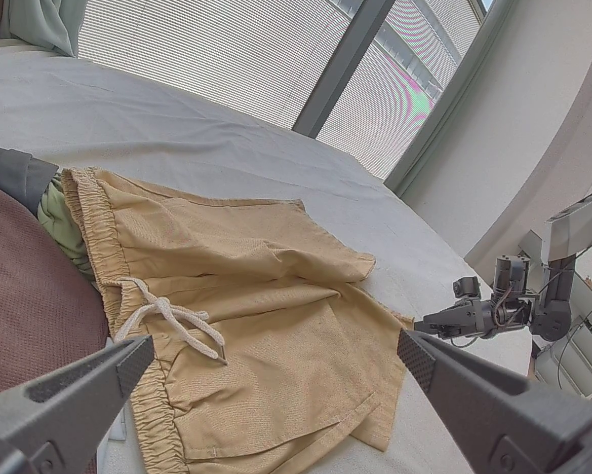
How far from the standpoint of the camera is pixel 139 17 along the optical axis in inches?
27.90

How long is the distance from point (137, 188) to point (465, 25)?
2.418m

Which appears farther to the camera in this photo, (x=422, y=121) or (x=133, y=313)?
(x=422, y=121)

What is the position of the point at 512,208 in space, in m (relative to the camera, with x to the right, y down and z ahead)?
(1.695, -0.178, 1.719)

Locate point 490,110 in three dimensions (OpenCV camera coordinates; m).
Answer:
(1.519, -0.916, 1.617)

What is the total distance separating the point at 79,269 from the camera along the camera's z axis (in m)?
0.208

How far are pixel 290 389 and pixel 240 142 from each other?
0.694 m

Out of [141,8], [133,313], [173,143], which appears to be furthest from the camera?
[141,8]

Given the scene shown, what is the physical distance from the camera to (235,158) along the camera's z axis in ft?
2.087

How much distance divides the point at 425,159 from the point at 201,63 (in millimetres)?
1773

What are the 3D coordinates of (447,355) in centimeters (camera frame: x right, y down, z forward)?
(4.7, 3.7, 7.4)

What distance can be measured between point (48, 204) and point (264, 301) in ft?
0.849

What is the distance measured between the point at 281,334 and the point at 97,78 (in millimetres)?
889

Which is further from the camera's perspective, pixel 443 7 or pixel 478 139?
pixel 478 139

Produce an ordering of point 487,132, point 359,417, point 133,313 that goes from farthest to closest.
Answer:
point 487,132 → point 359,417 → point 133,313

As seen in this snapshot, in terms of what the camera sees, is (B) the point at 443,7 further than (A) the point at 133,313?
Yes

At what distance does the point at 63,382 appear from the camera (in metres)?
0.047

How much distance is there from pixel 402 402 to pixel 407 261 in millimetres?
441

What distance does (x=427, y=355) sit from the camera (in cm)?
7.9

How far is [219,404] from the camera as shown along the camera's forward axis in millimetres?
202

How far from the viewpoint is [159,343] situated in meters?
0.200

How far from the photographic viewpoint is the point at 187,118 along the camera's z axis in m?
0.695

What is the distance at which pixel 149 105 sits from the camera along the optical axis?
62.5 cm
